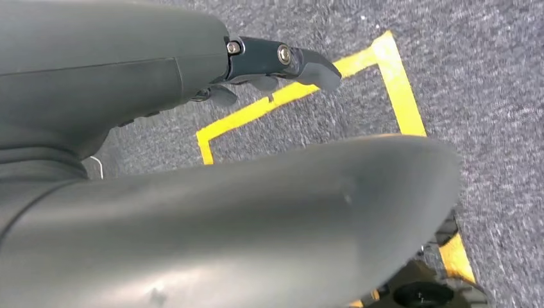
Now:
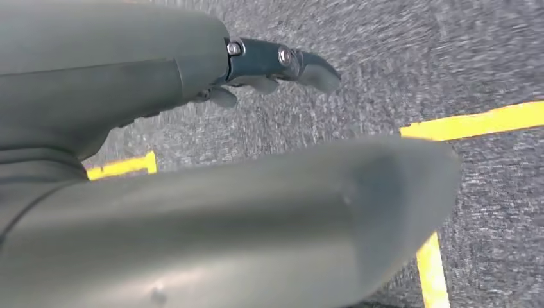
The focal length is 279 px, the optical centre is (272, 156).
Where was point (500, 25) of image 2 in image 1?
out of view
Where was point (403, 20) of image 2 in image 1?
out of view
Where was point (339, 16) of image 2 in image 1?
out of view
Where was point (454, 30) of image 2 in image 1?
out of view
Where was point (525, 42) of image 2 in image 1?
out of view
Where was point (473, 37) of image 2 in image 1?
out of view
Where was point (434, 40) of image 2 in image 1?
out of view
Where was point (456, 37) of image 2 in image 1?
out of view
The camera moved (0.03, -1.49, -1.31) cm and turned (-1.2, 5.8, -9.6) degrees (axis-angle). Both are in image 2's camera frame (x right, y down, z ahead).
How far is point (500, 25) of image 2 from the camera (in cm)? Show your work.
Same point in image 1: out of view, so can't triangulate
Depth ≈ 23.6 cm
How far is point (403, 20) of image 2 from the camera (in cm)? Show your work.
Same point in image 1: out of view, so can't triangulate
Depth ≈ 27.3 cm
